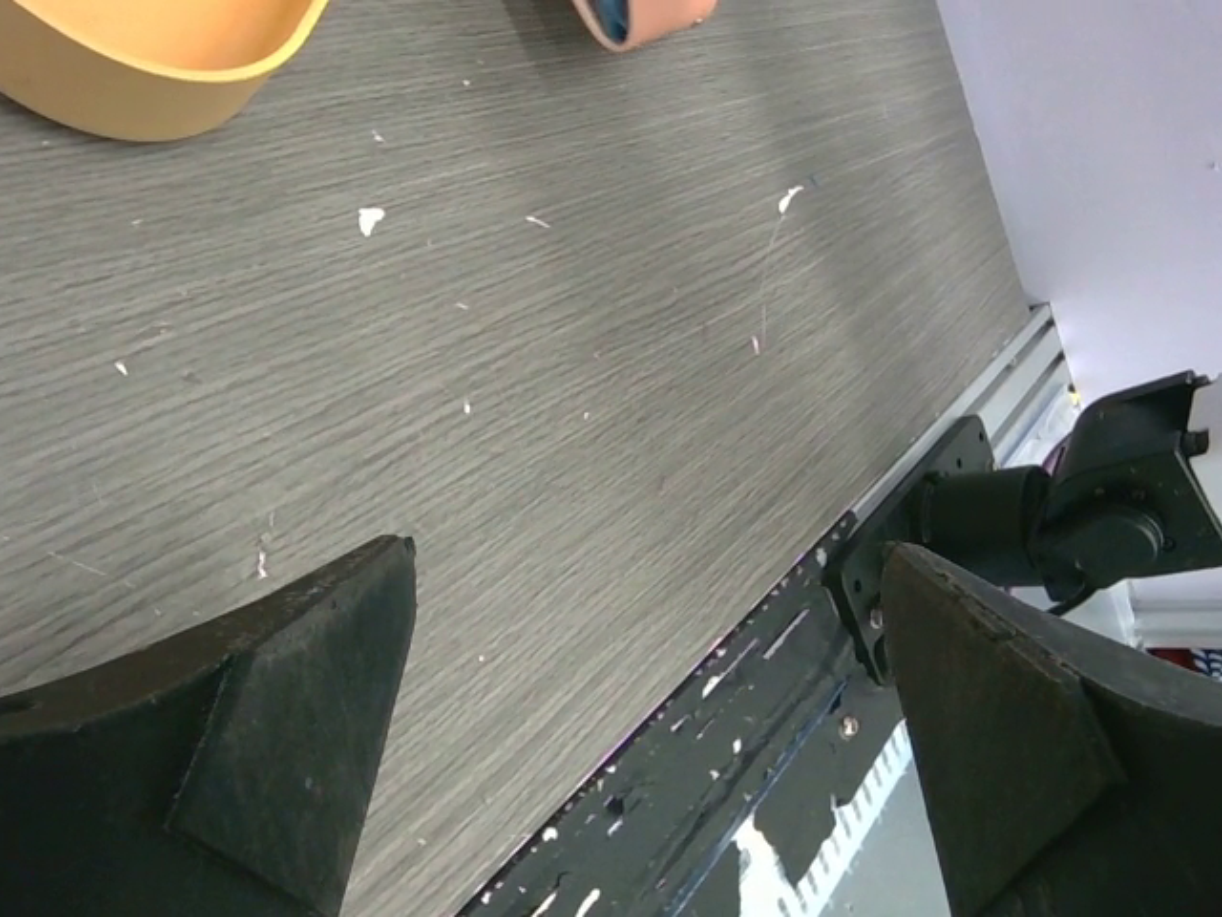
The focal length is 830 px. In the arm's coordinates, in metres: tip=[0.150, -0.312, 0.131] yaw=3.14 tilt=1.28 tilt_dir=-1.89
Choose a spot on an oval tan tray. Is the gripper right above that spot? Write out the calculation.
Oval tan tray: pixel (134, 67)
Going straight down, the gripper lands at: (350, 606)
Error right in the picture ≈ -0.080 m
Error up in the picture ≈ 0.098 m
Picture right, in the arm's axes = (cos(yaw), sin(yaw)) = (cos(3.14), sin(3.14)) = (-1.000, 0.002)
Picture up, in the arm's axes = (-sin(yaw), cos(yaw)) = (-0.002, -1.000)
Move = error right × picture right + error up × picture up = -0.080 × (-1.000, 0.002) + 0.098 × (-0.002, -1.000) = (0.080, -0.098) m
Goal = tip + move = (0.150, -0.312) + (0.080, -0.098) = (0.230, -0.410) m
Distance to move = √(0.080² + (-0.098)²) = 0.127 m
Lined up (within 0.02 m)? 0.127 ≥ 0.02, so no
